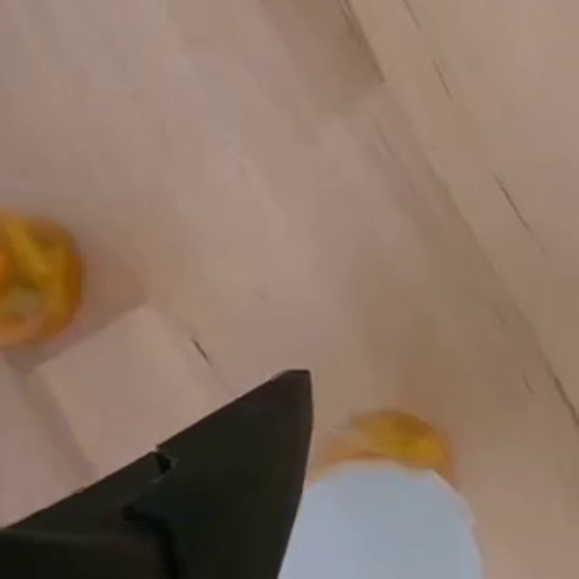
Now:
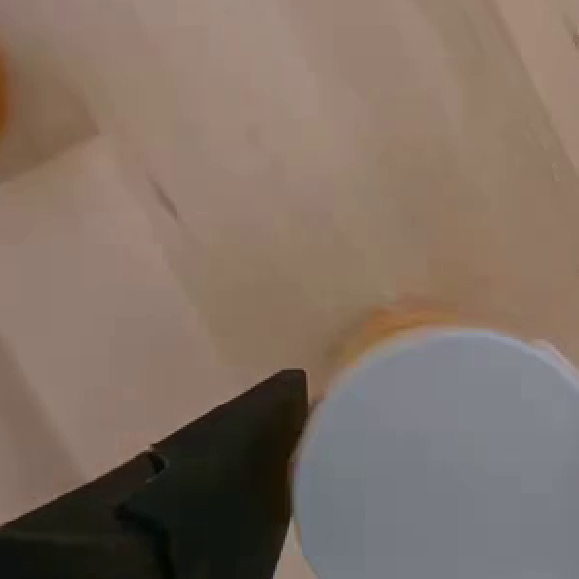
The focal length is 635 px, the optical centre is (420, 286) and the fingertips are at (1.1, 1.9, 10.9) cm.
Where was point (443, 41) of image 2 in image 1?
[400, 208]
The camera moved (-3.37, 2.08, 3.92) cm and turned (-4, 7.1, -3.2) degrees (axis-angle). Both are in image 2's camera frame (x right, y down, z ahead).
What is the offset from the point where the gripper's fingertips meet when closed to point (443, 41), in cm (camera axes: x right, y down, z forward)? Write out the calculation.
Same point in image 1: (400, 208)
Lens distortion: small
Without the rotation = (400, 208) rotated by (4, -7.1, 3.2) degrees = (326, 158)
Parallax in x = 326 - 443 = -117 px
Pixels from centre = 326 - 420 = -94 px
Depth = (focal length × move right - pixels from centre × move ahead) / parallax = (635 × (-3.37) - (-94) × 3.92) / (-117) = (-2139.95 - (-368.48)) / (-117) = -1771.47 / (-117) = 15.1 cm
Right of the camera = (x - centre x) × depth / focal length = (443 - 420) × 15.1 / 635 = 0.5 cm
Down from the camera = (y - centre y) × depth / focal length = (41 - 286) × 15.1 / 635 = -5.8 cm
Offset = (right, down, depth) - fingertips = (0.5, -5.8, 15.1) - (1.1, 1.9, 10.9) = (-0.6, -7.7, 4.2) cm
Would the fingertips close on that exact spot? no
